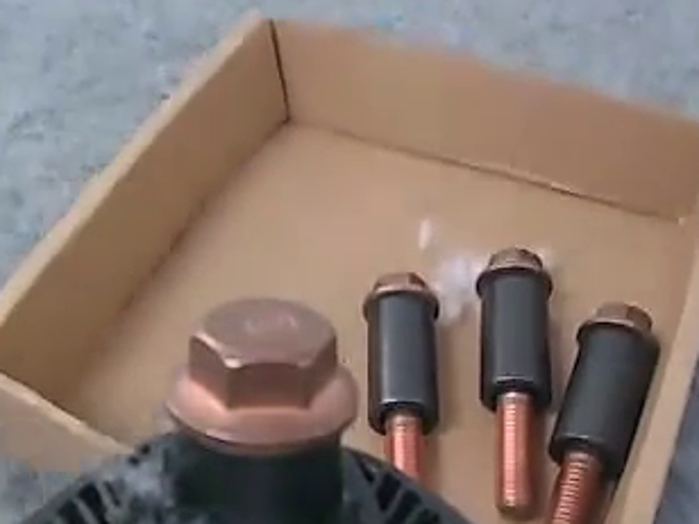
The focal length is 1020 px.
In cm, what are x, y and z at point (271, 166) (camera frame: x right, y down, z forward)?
(-2.6, -3.1, 33.5)

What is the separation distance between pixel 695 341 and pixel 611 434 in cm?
3.2

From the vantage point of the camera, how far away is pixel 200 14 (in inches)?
15.65

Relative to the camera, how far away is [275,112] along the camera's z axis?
0.340 meters

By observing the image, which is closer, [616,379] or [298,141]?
[616,379]

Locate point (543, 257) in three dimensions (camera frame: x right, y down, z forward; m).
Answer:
(0.058, -0.001, 0.306)

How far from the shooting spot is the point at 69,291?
0.274m

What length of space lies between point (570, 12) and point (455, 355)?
16.5cm

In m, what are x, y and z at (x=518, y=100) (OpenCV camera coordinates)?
(0.052, -0.049, 0.313)

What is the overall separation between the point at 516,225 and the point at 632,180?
0.037m

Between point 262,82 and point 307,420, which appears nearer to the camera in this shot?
point 307,420

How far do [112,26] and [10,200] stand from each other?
0.318 ft

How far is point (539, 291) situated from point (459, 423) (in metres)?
0.044

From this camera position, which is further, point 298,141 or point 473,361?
point 298,141

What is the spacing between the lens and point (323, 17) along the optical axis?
392 millimetres

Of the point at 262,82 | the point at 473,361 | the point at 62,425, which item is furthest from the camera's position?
the point at 262,82

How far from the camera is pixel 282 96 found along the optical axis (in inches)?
13.43

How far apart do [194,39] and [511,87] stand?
0.136 metres

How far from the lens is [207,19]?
39.6 centimetres

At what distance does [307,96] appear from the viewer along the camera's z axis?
1.117ft

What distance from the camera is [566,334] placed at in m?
0.288

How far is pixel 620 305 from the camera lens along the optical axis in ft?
0.903

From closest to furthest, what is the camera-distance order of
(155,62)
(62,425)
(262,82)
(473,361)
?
(62,425), (473,361), (262,82), (155,62)
